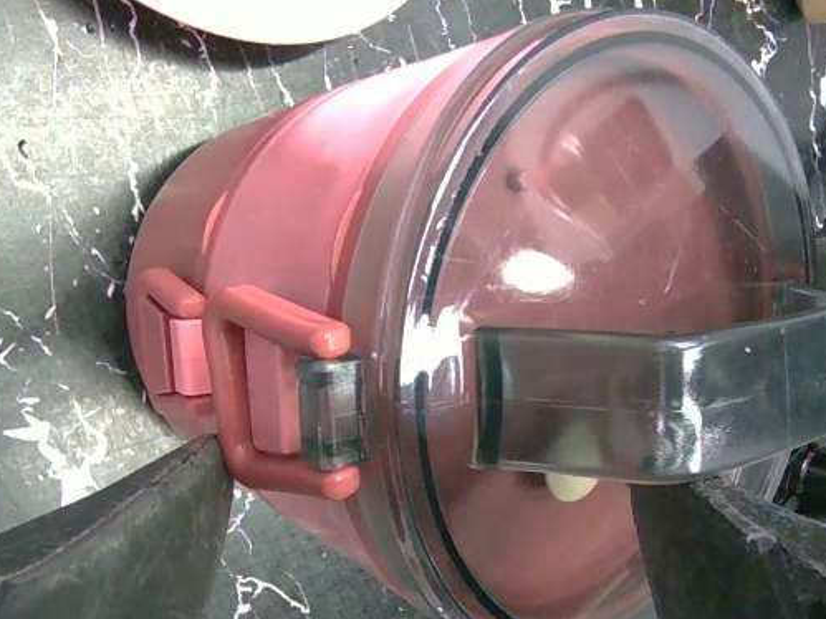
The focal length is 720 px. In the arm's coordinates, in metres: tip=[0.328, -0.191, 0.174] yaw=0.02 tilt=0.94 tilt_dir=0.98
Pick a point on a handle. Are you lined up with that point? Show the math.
Handle: pixel (656, 409)
Where the gripper would land if it went straight down: (429, 447)
Error right in the picture ≈ 0.002 m
Error up in the picture ≈ 0.017 m
Picture right, in the arm's axes = (cos(yaw), sin(yaw)) = (cos(0.02), sin(0.02)) = (1.000, 0.020)
Picture up, in the arm's axes = (-sin(yaw), cos(yaw)) = (-0.020, 1.000)
Move = error right * picture right + error up * picture up = 0.002 * (1.000, 0.020) + 0.017 * (-0.020, 1.000) = (0.002, 0.017) m
Goal = tip + move = (0.328, -0.191) + (0.002, 0.017) = (0.330, -0.174) m
Distance to move = sqrt(0.002^2 + 0.017^2) = 0.017 m
Lined up (within 0.02 m)? 0.017 < 0.02, so yes
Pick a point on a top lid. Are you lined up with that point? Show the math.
Top lid: pixel (591, 191)
Where the gripper would land if it went straight down: (429, 447)
Error right in the picture ≈ 0.030 m
Error up in the picture ≈ 0.052 m
Picture right, in the arm's axes = (cos(yaw), sin(yaw)) = (cos(0.02), sin(0.02)) = (1.000, 0.020)
Picture up, in the arm's axes = (-sin(yaw), cos(yaw)) = (-0.020, 1.000)
Move = error right * picture right + error up * picture up = 0.030 * (1.000, 0.020) + 0.052 * (-0.020, 1.000) = (0.029, 0.053) m
Goal = tip + move = (0.328, -0.191) + (0.029, 0.053) = (0.357, -0.138) m
Distance to move = sqrt(0.029^2 + 0.053^2) = 0.060 m
Lined up (within 0.02 m)? 0.060 >= 0.02, so no
